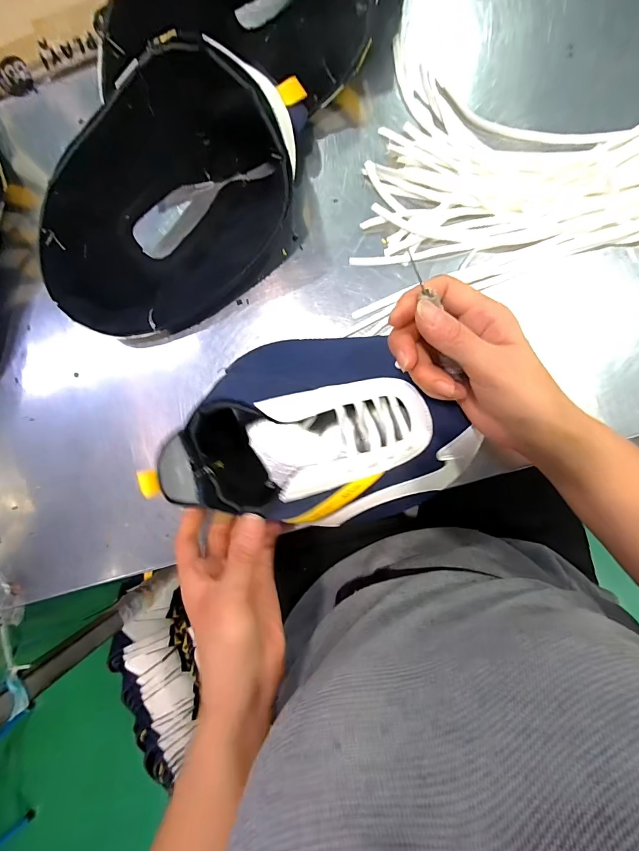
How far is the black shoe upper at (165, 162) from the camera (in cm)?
30.9
